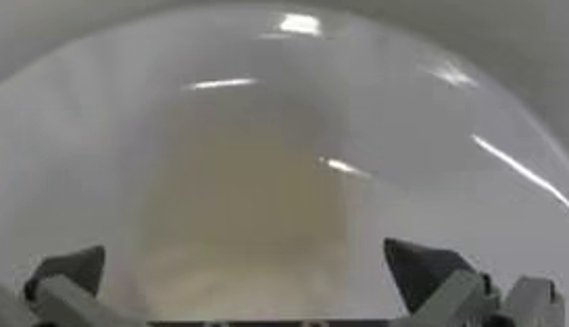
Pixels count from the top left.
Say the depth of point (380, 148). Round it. approx. 27cm
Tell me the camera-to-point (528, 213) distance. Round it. approx. 28cm
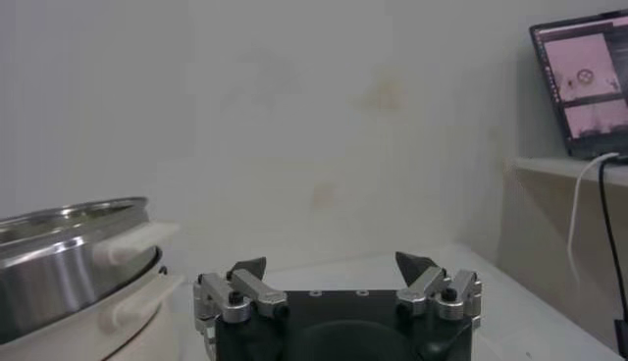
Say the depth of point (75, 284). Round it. approx. 28cm
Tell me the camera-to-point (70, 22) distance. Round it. approx. 60cm
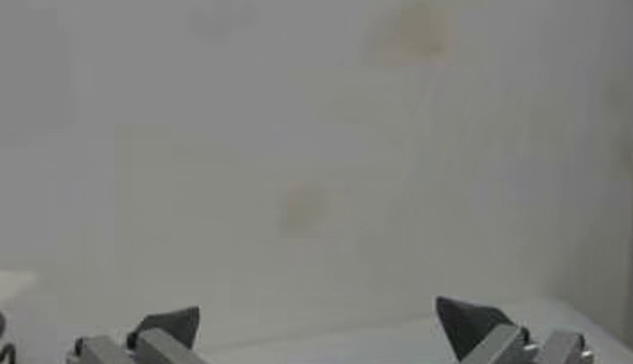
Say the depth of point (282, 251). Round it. approx. 67cm
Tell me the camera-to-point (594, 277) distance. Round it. approx. 71cm
